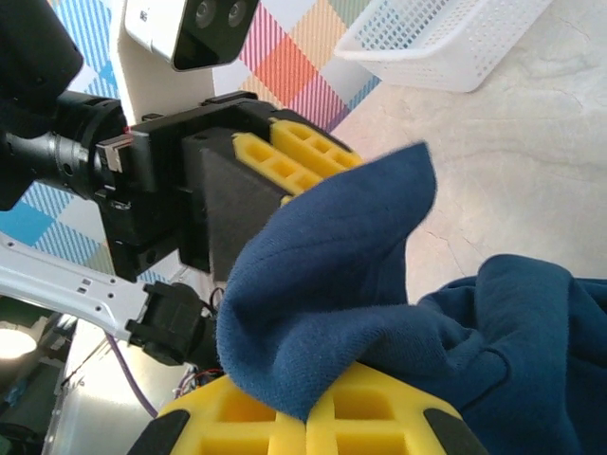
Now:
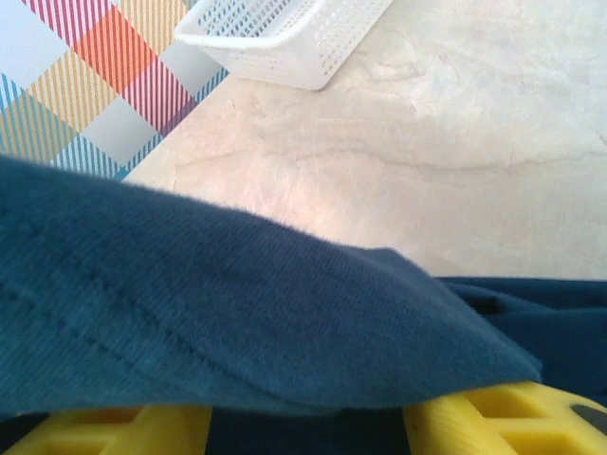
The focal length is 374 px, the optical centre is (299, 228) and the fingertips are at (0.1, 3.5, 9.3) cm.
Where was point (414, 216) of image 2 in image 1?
[572, 217]
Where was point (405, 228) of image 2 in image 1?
[559, 229]
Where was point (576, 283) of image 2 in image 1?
out of view
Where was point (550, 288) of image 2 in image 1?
out of view
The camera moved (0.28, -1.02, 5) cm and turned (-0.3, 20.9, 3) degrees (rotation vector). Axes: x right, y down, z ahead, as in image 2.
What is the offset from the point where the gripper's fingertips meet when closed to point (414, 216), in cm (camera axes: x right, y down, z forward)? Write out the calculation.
Same point in image 1: (572, 217)
Lens distortion: small, but the shift is too small to rely on once the turn is undone
Depth by eye ≈ 32.4 cm
Right of the camera ≈ 10.1 cm
Down from the camera ≈ -1.1 cm
From the fingertips = (right, down, depth) − fingertips = (10.1, -1.1, 32.4) − (0.1, 3.5, 9.3) = (10.0, -4.6, 23.1) cm
Between the fingers? no
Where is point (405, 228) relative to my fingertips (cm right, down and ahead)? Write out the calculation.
Same point in image 1: (559, 229)
Lens distortion: small, but the shift is too small to rely on once the turn is undone
Depth by eye ≈ 32.2 cm
Right of the camera = (x − centre x) × depth / focal length = (405 − 299) × 32.2 / 374 = 9.1 cm
Down from the camera = (y − centre y) × depth / focal length = (228 − 228) × 32.2 / 374 = 0.0 cm
From the fingertips = (right, down, depth) − fingertips = (9.1, 0.0, 32.2) − (0.1, 3.5, 9.3) = (9.0, -3.5, 22.9) cm
Between the fingers? no
